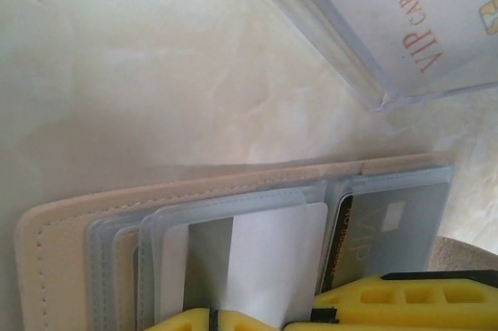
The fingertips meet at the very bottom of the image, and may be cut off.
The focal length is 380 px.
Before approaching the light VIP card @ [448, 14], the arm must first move 2.2 inches to the right and 2.8 inches up.
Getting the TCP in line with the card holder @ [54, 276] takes 1.3 inches to the left and 0.9 inches up.
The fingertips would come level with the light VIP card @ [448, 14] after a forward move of 1.2 inches.
